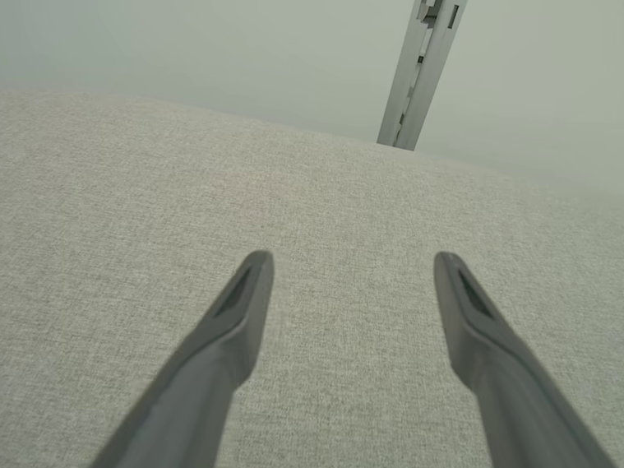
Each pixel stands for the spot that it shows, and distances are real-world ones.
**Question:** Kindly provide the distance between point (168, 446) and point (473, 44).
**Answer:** 74.1 centimetres.

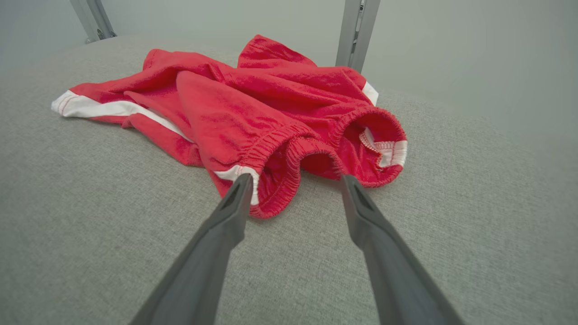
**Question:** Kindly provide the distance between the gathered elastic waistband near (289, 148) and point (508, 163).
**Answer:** 22.8 centimetres.

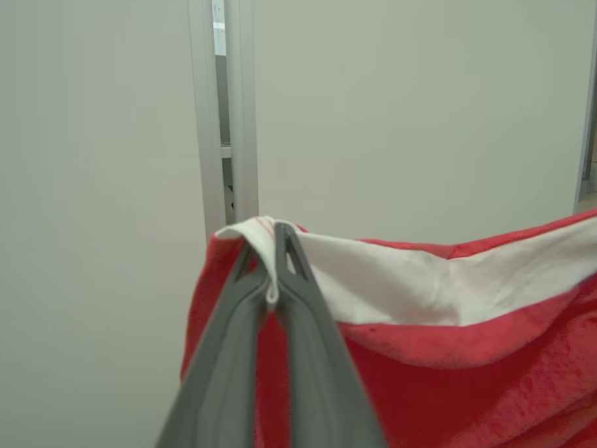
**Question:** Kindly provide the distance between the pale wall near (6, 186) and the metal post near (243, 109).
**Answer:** 30.4 centimetres.

